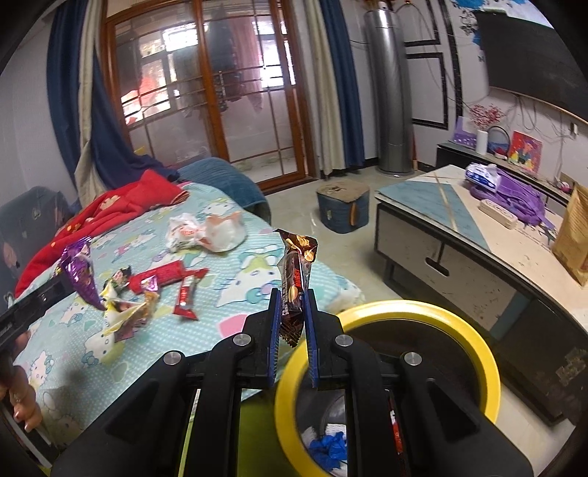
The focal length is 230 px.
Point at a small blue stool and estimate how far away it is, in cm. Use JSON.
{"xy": [344, 199], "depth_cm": 123.1}
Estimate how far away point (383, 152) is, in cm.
207.5
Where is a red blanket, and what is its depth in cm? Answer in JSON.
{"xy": [113, 209], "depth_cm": 54.3}
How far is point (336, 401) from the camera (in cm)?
36.7
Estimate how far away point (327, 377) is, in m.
0.064
